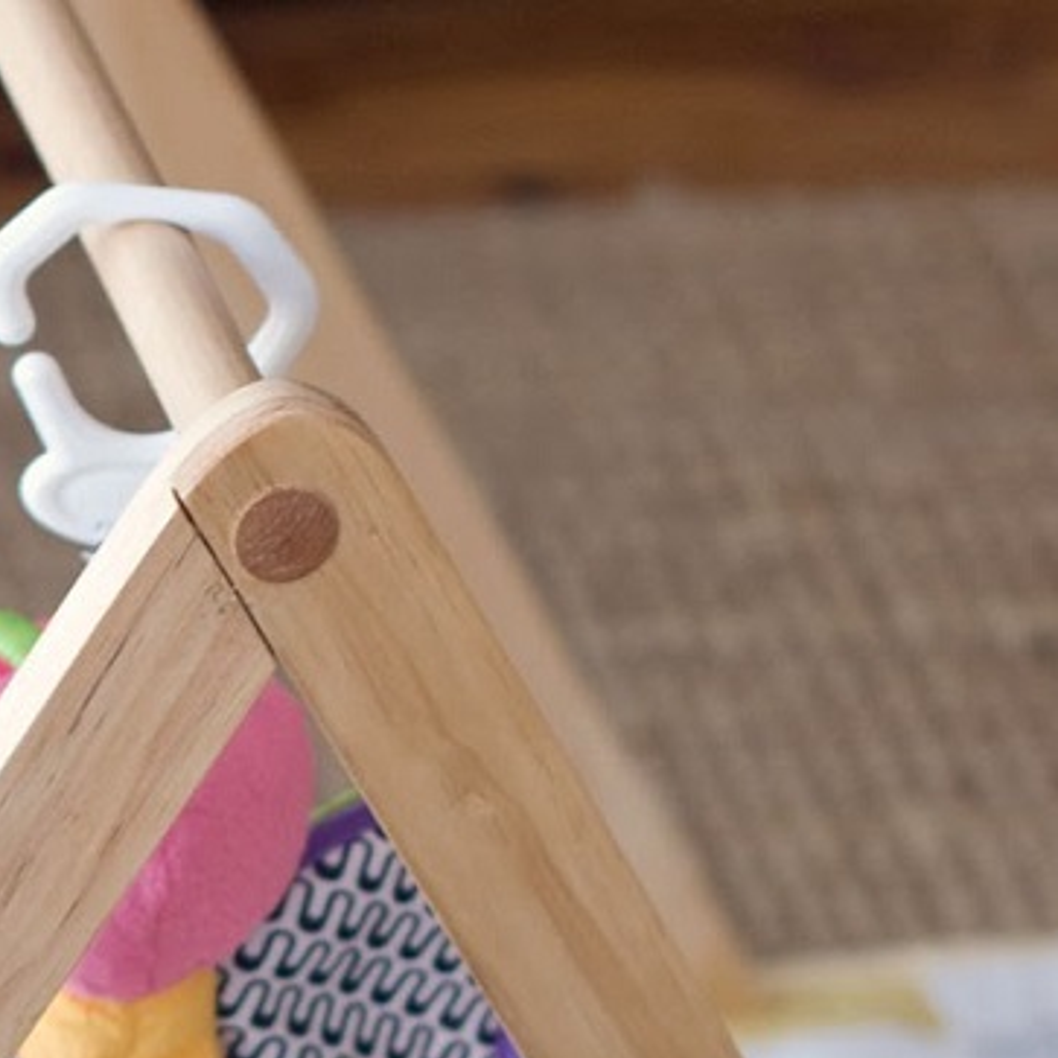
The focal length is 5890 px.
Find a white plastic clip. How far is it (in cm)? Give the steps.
Position in the image: (53, 409)
Opposite edges: (24, 511), (211, 193)
Size in the image = sqrt((211 - 24)**2 + (511 - 193)**2) = 369 px
Physical size ~ 8.7 cm
Depth = focal length * physical size / size in the image = 5890 * 8.7 / 369 = 138.9 cm
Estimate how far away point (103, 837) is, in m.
1.329
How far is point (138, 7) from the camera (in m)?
1.750
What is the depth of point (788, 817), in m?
2.256
